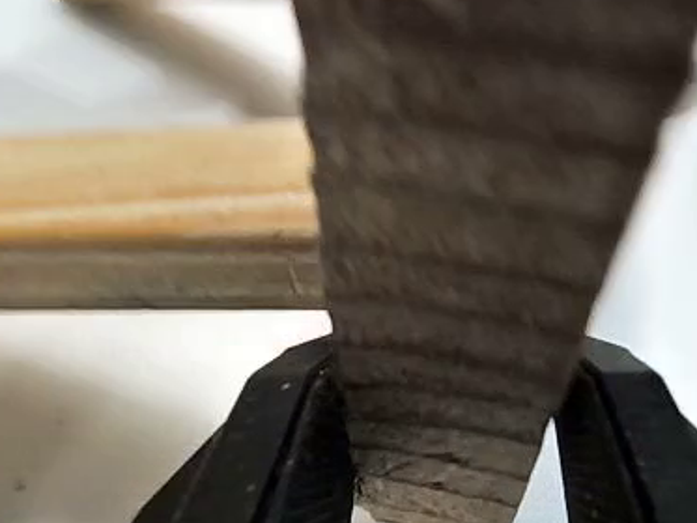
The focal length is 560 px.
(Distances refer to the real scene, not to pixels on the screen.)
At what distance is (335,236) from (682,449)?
4.4 centimetres

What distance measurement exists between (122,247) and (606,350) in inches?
2.94

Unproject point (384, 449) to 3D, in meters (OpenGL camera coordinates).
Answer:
(0.005, -0.028, -0.081)

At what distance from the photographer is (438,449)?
0.079 metres

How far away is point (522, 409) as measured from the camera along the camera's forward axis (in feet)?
0.228

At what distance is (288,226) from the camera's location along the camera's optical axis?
0.290 feet

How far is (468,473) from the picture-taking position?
0.081 metres

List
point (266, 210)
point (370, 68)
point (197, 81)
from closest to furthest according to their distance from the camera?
point (370, 68) → point (266, 210) → point (197, 81)

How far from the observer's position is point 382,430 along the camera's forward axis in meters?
0.079

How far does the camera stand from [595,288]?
0.058 m

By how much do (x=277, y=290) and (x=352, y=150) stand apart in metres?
0.042

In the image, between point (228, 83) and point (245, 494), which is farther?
point (228, 83)

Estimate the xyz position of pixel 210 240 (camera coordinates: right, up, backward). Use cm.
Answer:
(-2.1, 0.3, -9.3)

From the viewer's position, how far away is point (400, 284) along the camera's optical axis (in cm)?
6.3

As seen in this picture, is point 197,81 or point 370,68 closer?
point 370,68

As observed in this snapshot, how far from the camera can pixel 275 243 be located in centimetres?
8.9

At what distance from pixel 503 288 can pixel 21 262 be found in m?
0.080

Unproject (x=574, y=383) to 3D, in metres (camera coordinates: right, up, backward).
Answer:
(0.030, -0.016, -0.070)

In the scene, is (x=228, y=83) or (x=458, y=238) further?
(x=228, y=83)

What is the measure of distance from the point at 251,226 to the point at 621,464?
62 millimetres

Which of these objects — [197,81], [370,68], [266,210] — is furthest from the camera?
[197,81]

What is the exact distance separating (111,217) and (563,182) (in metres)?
0.070

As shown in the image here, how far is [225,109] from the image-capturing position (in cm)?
22.8
